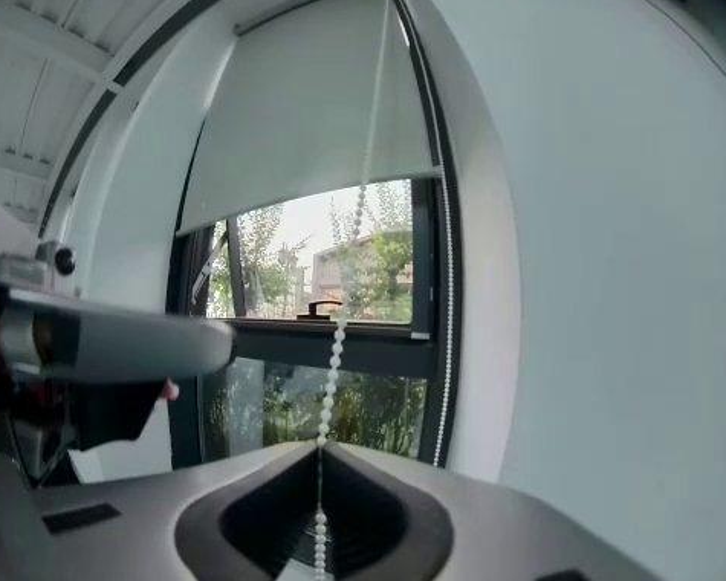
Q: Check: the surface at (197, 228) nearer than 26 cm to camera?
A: No.
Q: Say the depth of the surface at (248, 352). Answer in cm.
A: I'd say 49.6 cm.
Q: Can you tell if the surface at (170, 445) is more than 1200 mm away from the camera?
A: No.
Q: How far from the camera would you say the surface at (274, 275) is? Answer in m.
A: 0.761 m.
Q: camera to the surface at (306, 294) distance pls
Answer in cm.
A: About 72.4 cm from the camera.
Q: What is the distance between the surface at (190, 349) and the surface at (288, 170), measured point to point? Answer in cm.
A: Best guess: 52.9 cm.
